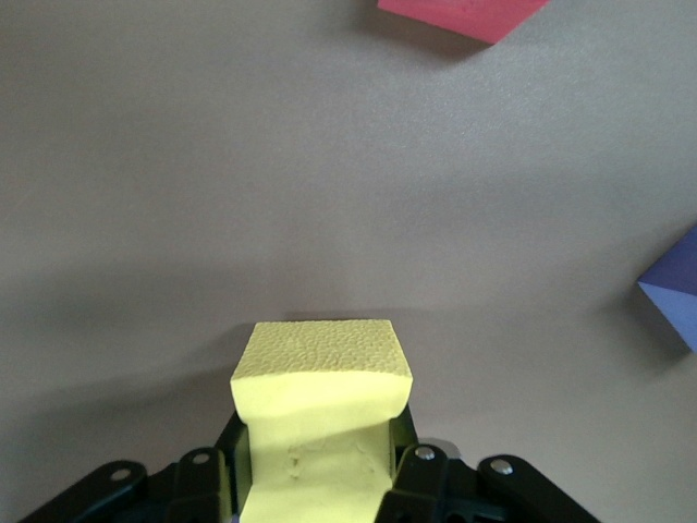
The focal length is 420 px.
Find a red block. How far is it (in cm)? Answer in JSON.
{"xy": [487, 21], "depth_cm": 18.0}
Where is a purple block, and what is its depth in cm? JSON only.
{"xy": [669, 282], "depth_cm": 21.1}
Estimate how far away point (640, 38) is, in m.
0.207
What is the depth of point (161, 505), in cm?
10.3
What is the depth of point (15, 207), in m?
0.190
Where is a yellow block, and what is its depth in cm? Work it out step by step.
Position in the image: (320, 387)
Edge pixels: (244, 421), (388, 421)
Span in the image = 388 - 244 = 144 px
Physical span ≈ 4.7 cm
Depth = focal length * physical span / span in the image = 420 * 4.7 / 144 = 13.7 cm
